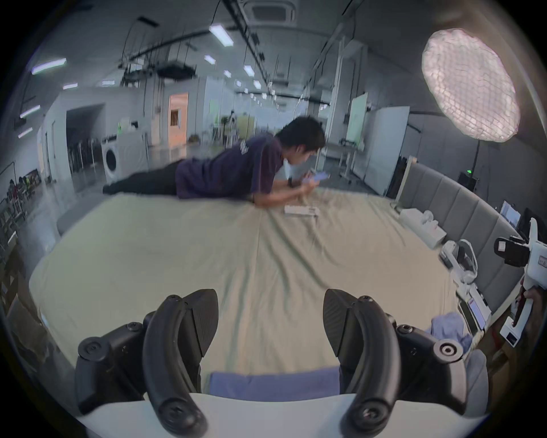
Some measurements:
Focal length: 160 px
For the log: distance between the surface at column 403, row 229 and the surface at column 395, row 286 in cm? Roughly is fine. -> 46 cm
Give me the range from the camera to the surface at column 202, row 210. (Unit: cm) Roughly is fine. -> 61 cm
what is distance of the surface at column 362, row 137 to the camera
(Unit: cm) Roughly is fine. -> 324 cm
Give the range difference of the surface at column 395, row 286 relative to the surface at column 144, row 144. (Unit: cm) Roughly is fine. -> -142 cm
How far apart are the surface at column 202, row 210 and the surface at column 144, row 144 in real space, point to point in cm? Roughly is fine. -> 235 cm
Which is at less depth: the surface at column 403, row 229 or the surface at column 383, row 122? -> the surface at column 403, row 229
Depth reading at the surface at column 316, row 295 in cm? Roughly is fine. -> 34 cm
